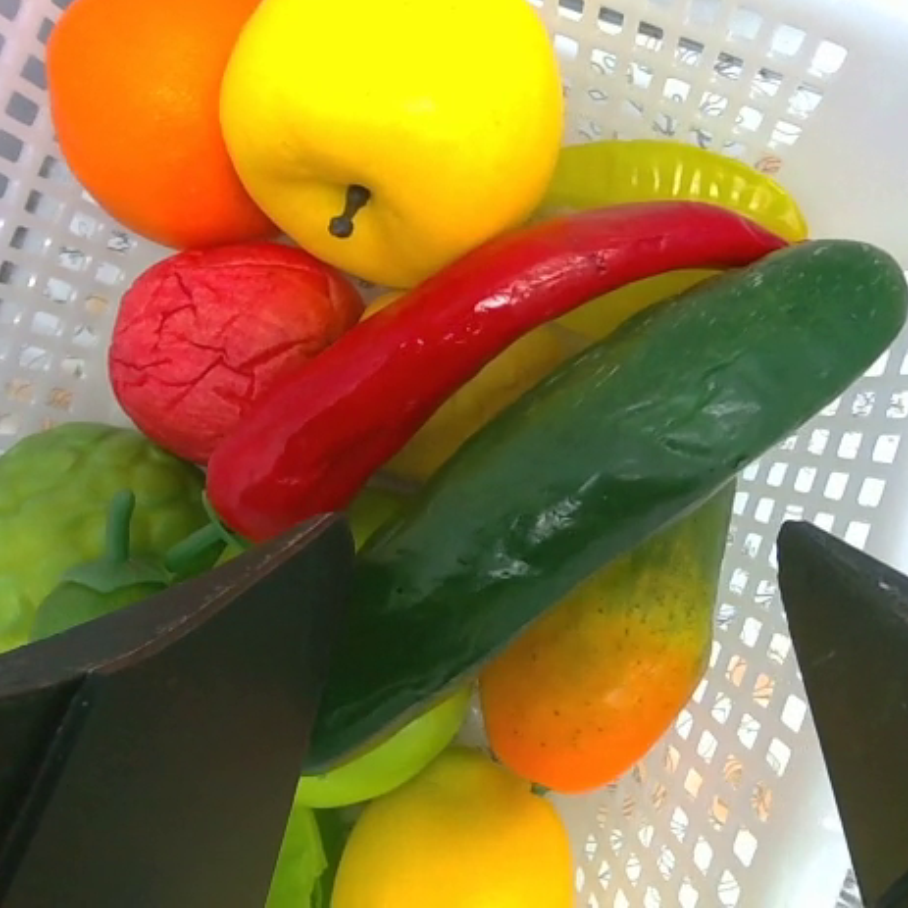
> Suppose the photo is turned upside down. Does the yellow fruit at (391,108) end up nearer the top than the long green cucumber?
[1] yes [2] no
2
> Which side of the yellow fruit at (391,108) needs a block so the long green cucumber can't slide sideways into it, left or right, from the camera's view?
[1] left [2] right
2
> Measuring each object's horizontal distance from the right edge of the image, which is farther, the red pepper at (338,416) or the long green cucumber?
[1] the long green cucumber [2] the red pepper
2
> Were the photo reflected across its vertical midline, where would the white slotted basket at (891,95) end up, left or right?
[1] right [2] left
2
